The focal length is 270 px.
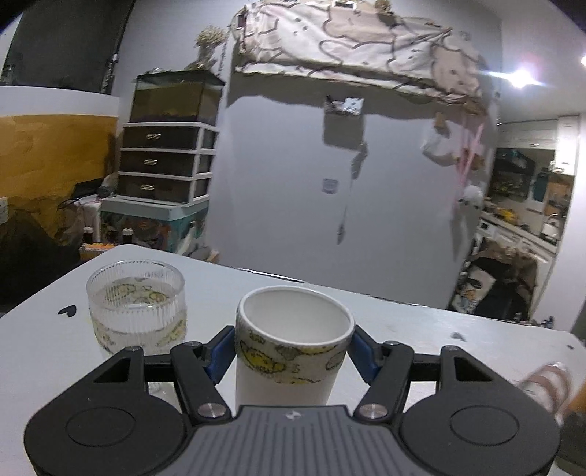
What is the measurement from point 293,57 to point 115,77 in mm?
853

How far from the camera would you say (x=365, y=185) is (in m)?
0.967

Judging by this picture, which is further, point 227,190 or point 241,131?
point 227,190

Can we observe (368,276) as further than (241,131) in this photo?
Yes

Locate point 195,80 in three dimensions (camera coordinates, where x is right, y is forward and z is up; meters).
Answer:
(-0.323, 0.716, 0.624)

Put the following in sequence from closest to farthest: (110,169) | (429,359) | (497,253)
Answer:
(429,359) < (497,253) < (110,169)

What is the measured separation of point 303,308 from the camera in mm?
148

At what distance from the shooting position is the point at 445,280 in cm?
106.0

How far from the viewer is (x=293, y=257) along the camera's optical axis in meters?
1.103

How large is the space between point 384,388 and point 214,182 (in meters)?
1.082

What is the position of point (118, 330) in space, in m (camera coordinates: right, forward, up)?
(-0.106, 0.140, -0.039)

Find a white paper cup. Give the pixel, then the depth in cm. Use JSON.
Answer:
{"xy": [289, 363], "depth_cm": 11.0}

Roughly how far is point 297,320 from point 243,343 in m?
0.039

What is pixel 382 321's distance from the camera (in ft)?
1.336

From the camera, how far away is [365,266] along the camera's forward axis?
107.8cm

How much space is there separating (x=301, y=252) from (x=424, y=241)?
0.503 metres

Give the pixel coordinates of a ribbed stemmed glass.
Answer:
(136, 304)

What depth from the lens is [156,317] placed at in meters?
0.155

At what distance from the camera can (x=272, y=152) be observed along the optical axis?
96.2cm
